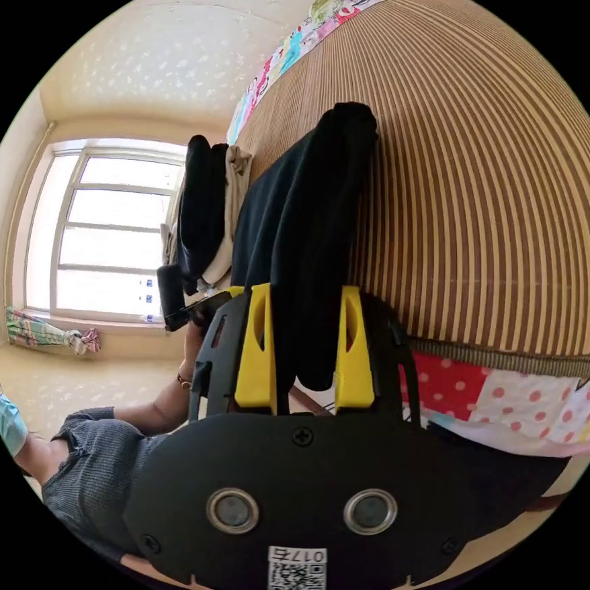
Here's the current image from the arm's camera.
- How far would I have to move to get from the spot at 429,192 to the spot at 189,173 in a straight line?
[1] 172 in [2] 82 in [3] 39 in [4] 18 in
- 4
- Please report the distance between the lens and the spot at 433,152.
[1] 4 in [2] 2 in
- 1
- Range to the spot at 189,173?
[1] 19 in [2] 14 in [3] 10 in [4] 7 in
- 2
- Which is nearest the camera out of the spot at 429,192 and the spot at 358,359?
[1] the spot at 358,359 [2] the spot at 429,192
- 1
